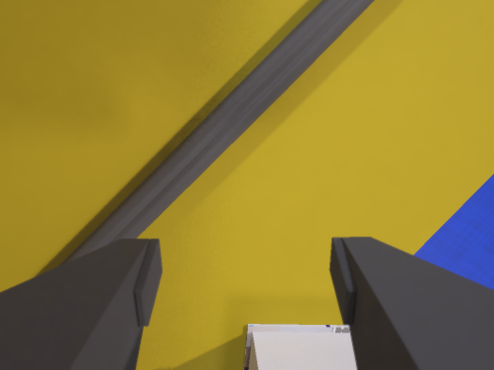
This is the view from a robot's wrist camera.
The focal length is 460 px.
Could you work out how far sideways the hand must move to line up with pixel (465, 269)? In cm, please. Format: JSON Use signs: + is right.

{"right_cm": 6.9}

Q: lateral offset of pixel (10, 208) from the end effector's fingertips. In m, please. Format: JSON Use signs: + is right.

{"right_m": -0.064}

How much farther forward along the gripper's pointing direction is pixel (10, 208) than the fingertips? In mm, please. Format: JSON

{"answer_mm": 32}

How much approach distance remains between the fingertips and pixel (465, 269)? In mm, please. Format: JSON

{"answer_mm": 41}

